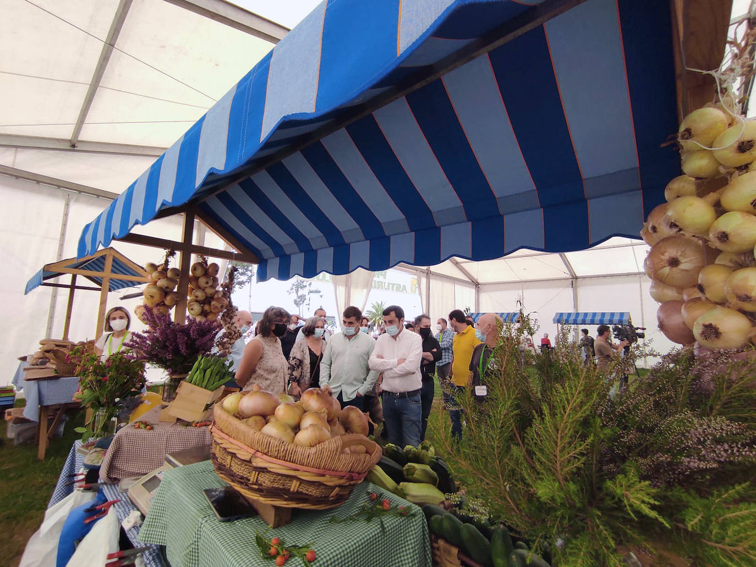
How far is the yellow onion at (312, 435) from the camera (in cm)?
103.0
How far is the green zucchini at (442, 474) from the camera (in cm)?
143.7
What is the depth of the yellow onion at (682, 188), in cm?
93.8
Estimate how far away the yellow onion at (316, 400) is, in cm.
122.9
